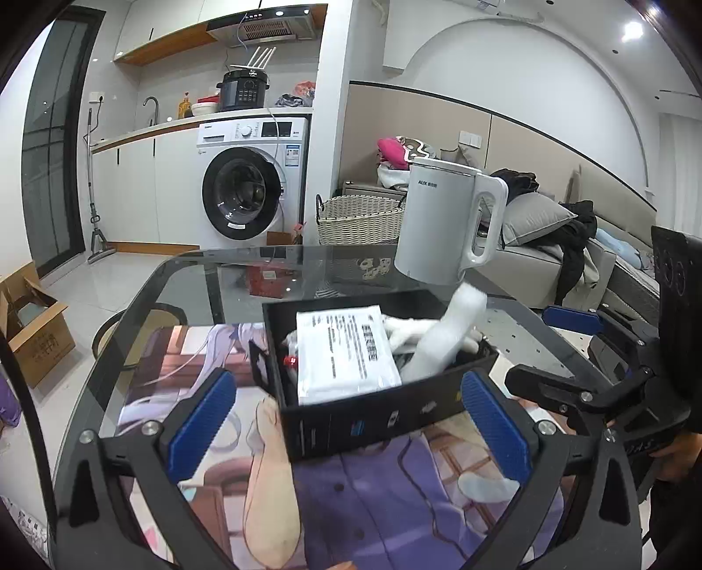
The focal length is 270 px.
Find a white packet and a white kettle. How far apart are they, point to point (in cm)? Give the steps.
White packet: at (345, 355), depth ≈ 19.3 cm
White kettle: at (444, 193), depth ≈ 41.2 cm
Gap in the image plane ≈ 26.7 cm
Depth gap = 41.2 - 19.3 = 21.9 cm
Total distance = √(gap in the image plane² + depth gap²) = √(26.7² + 21.9²) = 34.5 cm
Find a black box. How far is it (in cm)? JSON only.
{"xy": [318, 430], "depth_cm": 15.4}
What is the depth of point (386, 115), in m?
1.530
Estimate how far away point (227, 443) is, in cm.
17.7
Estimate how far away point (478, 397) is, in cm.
9.2
